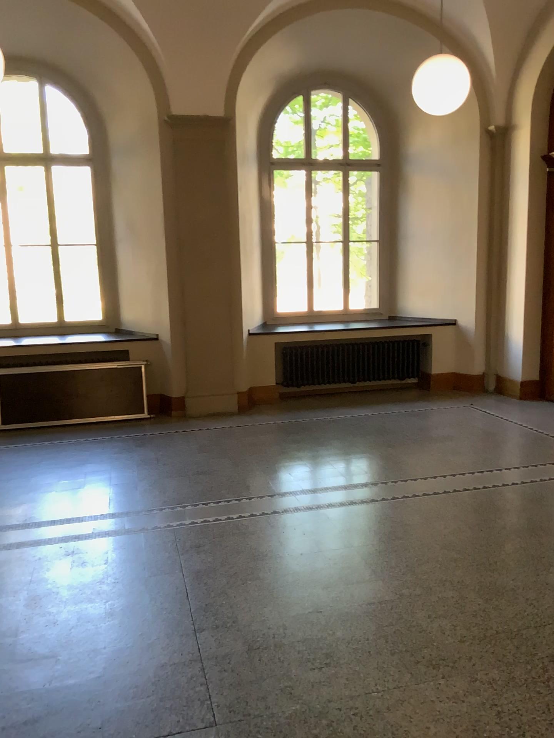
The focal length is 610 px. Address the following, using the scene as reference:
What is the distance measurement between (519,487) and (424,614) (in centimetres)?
189

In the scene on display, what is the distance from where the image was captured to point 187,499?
4441 mm

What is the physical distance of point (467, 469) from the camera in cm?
484

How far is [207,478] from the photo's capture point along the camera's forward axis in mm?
4871

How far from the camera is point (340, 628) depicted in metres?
2.78

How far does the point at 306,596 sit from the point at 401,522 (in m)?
1.09

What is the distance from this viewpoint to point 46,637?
278 cm

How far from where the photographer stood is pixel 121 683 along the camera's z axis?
96.4 inches

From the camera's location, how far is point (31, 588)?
3.21 meters

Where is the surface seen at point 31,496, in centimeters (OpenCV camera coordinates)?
(-178, 99, 448)

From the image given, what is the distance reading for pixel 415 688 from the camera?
2379 millimetres

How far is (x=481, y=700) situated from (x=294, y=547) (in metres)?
1.47

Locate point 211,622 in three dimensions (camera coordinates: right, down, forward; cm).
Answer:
(-30, 122, 285)

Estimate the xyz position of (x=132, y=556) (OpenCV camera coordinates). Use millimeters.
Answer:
(-824, 1127, 3539)

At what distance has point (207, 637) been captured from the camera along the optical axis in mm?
2740
